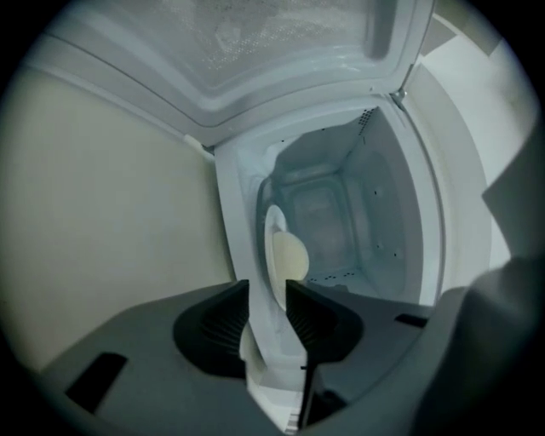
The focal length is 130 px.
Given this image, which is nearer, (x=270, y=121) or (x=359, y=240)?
(x=270, y=121)

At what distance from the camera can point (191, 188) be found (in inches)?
5.04

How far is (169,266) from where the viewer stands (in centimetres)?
9.0

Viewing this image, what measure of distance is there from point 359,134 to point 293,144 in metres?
0.101

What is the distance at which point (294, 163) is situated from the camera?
0.259 metres

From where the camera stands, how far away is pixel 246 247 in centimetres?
13.7

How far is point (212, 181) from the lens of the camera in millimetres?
159

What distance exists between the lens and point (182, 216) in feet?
0.372

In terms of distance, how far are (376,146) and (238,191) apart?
179mm

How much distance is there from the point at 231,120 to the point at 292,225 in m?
0.296

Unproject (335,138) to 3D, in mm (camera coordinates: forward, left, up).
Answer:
(170, -98, 124)

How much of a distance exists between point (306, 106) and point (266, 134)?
0.050 meters

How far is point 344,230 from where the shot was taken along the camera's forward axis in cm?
31.8

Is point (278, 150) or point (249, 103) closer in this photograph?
point (249, 103)

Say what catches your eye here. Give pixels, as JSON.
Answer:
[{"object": "food", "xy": [292, 256]}, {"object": "plate", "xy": [270, 222]}]

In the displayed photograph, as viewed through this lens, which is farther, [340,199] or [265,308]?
[340,199]

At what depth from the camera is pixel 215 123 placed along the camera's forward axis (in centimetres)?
10.1

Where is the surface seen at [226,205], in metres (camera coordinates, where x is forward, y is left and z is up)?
(0.141, 0.052, 0.013)
